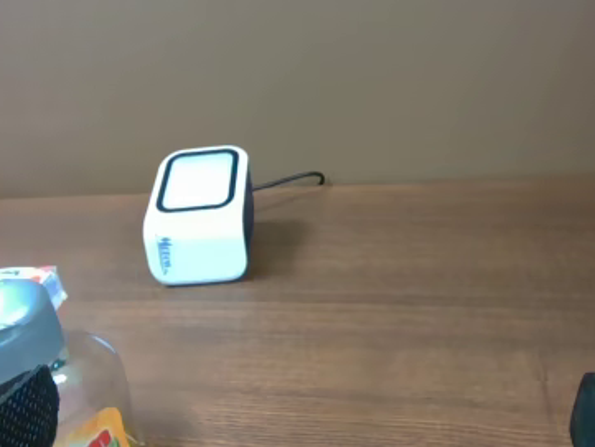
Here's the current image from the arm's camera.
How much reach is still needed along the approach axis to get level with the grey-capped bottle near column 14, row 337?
~6.7 centimetres
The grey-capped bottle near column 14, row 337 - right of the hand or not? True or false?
false
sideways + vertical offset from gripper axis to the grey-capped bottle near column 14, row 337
left 9.9 centimetres, then down 4.1 centimetres
